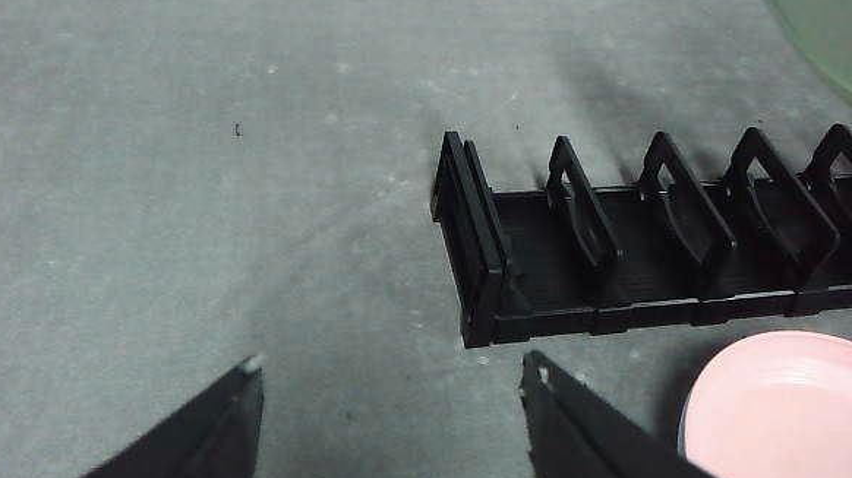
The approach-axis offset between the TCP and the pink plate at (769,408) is 233 millimeters.
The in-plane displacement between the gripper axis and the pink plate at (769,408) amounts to 226 millimeters right and 180 millimeters down.
